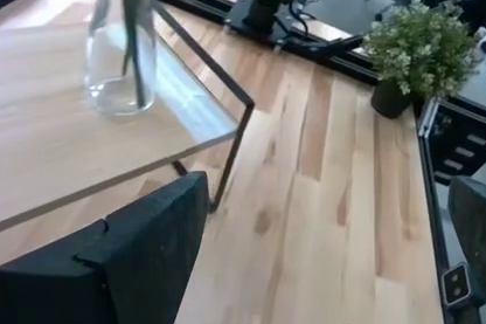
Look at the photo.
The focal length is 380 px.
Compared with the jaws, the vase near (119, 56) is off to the left.
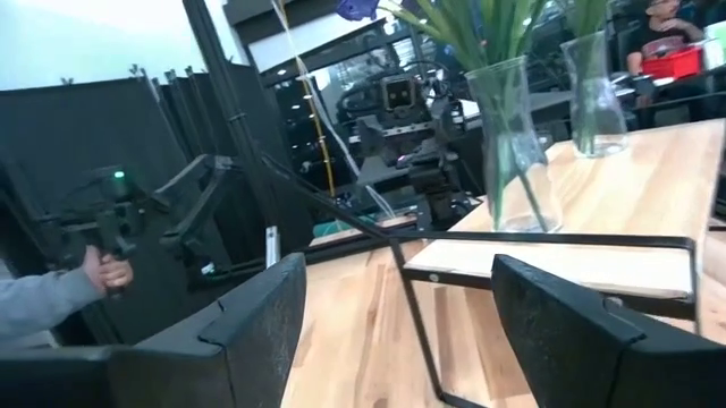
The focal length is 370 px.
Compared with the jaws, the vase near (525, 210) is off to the right.
